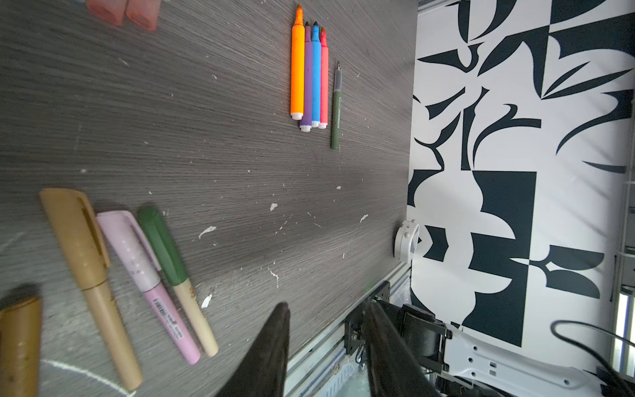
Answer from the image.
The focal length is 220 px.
Along the gripper's forward direction, how far do the fingertips have left to the pink cap @ (144,14)? Measure in m.
0.119
Looking at the gripper, is the green cap @ (153,225) off to its left or its right?
left
In the gripper's camera frame: up or down to point at the pink cap @ (144,14)?
up
Compute the distance along the gripper's forward axis from the finger tips to the green cap @ (153,225). Measure in m.
0.067
lateral delta fingertips to the pink cap @ (144,14)
Measure in m.
0.118 left
